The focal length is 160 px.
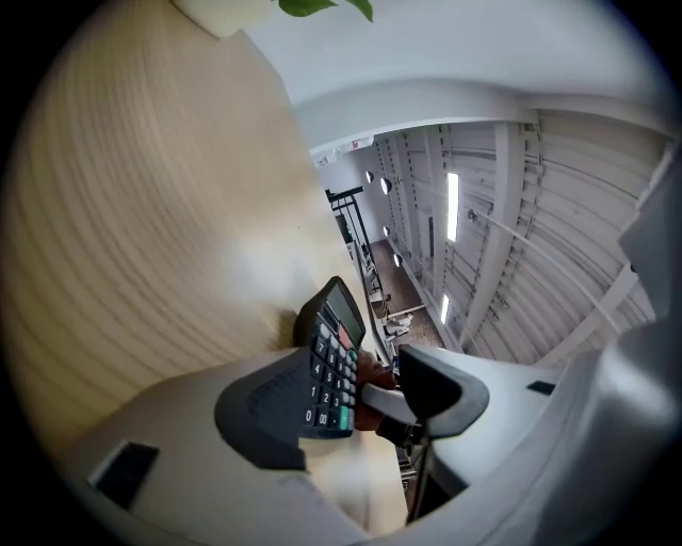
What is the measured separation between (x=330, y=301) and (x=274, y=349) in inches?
2.98

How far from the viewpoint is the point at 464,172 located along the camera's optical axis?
2.341 m

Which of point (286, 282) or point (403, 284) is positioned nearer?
point (286, 282)

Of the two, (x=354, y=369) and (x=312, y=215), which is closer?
(x=354, y=369)

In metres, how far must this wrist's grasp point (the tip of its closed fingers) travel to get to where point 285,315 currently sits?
0.077

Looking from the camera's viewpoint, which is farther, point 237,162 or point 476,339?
point 476,339

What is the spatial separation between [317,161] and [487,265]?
2961 millimetres

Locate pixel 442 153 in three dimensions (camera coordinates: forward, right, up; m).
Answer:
(2.674, 1.853, 2.403)

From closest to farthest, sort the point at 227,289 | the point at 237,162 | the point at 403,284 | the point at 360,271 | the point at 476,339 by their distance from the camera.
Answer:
the point at 227,289, the point at 237,162, the point at 360,271, the point at 476,339, the point at 403,284

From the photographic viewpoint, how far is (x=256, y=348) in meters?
0.091

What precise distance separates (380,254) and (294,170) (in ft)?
18.775

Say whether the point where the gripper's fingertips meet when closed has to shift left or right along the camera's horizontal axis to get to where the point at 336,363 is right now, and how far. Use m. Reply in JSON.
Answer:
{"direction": "left", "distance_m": 0.026}

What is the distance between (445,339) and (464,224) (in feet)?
10.498

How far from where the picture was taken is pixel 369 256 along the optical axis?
12.131 ft

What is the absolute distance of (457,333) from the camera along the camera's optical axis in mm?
3968

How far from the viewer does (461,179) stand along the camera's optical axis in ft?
8.198

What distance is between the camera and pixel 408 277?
537.0 centimetres

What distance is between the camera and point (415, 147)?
3.615m

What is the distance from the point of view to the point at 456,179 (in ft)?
6.327

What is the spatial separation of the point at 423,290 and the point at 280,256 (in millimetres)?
5391

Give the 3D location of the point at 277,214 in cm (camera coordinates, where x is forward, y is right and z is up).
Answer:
(17.4, -9.0, 6.3)

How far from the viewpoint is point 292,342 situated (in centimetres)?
13.9

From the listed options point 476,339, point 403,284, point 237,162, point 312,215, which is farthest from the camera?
point 403,284

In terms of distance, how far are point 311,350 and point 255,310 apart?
0.063 m

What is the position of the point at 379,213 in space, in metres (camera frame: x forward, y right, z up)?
(5.669, 0.955, 1.987)

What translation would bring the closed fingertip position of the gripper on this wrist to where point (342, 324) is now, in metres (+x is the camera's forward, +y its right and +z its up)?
(0.075, -0.021, -0.014)

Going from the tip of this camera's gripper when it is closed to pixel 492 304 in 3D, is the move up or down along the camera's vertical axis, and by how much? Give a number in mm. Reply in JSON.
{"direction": "down", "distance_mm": 705}
